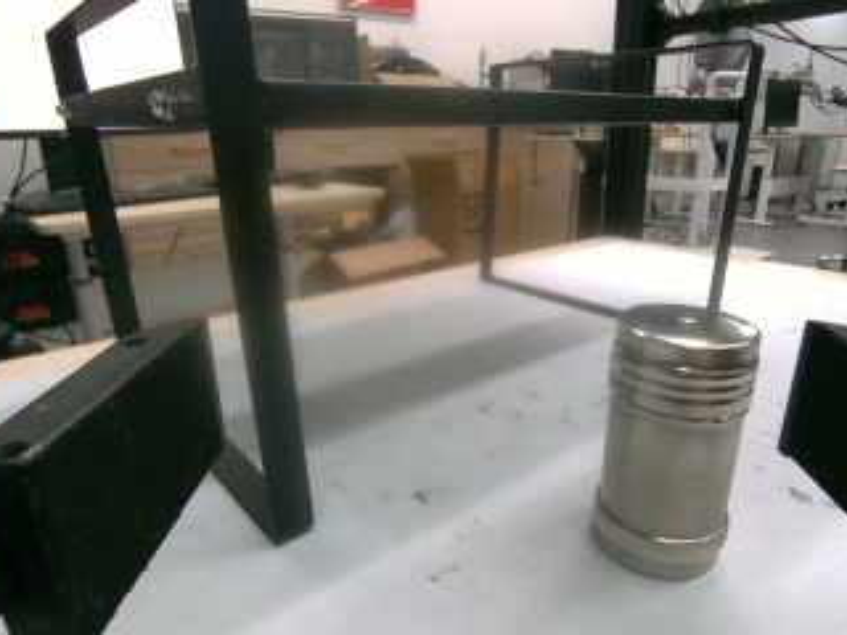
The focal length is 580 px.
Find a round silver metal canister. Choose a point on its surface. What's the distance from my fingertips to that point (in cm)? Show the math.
Where the fingertips would meet: pixel (491, 356), depth ≈ 11.4 cm
Round silver metal canister: pixel (686, 347), depth ≈ 15.5 cm
Forward = object depth − fingertip depth = 15.5 − 11.4 = 4.1 cm
Right of the fingertips ≈ 5.7 cm
Down from the fingertips ≈ 0.1 cm
Total distance = √(forward² + right² + down²) = √(4.1² + 5.7² + 0.1²) = 7.0 cm
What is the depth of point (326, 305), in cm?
45.5
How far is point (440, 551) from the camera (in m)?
0.192
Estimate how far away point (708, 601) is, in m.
0.172
